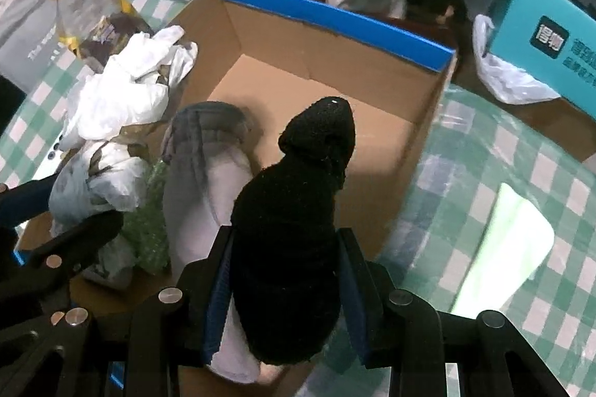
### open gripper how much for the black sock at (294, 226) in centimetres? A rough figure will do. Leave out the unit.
4

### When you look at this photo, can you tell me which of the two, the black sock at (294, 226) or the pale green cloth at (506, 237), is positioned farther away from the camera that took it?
pale green cloth

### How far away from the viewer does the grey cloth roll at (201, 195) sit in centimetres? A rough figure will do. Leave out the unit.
22

